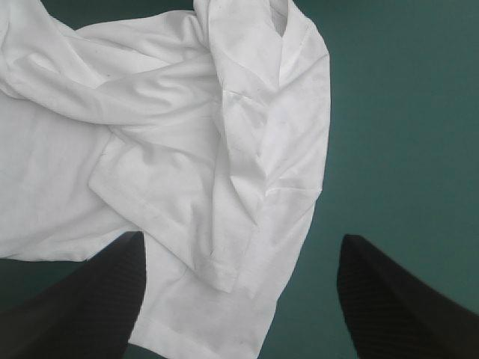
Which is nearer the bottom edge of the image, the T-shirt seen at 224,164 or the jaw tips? the jaw tips
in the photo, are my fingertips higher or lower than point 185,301 higher
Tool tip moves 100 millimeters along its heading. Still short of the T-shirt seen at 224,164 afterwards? yes
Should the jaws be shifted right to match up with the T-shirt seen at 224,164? no
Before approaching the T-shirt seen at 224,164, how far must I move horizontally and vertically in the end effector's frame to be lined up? left 15 millimeters, down 55 millimeters
